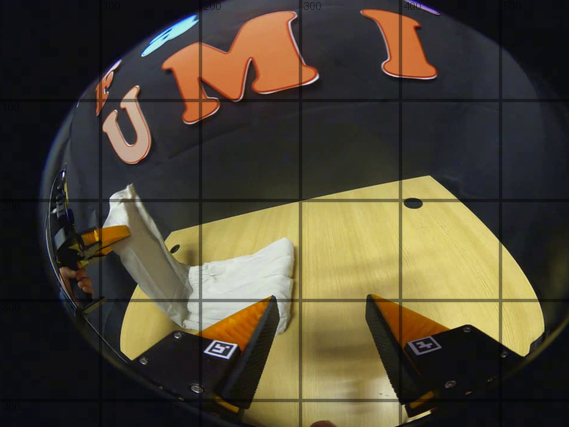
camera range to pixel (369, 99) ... 349 mm
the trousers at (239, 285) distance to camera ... 384 mm
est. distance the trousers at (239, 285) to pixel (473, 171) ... 729 mm
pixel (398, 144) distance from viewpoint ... 423 mm
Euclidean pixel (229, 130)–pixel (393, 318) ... 548 mm
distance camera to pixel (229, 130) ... 462 mm
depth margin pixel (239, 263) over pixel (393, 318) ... 345 mm
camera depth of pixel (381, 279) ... 297 mm
